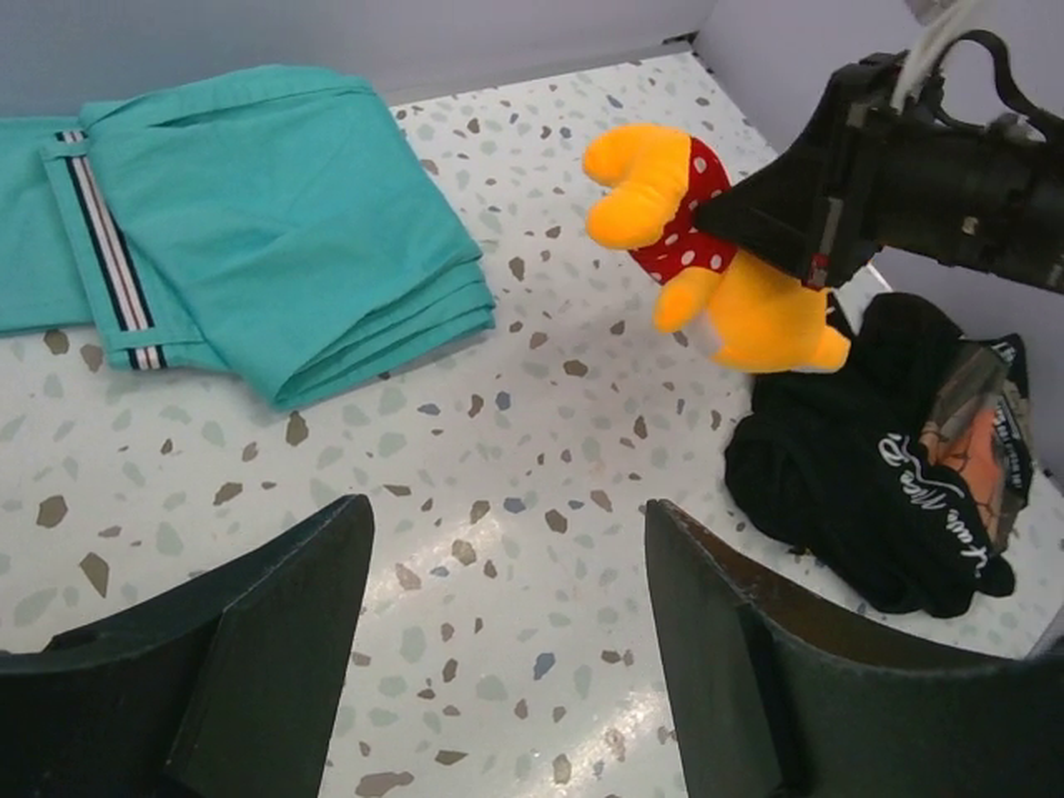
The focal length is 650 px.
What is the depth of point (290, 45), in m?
0.51
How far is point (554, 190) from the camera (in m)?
0.61
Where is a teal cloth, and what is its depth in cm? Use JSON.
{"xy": [286, 245], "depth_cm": 42.7}
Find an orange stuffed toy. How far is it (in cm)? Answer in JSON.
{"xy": [767, 320], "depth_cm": 38.4}
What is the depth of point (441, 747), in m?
0.38
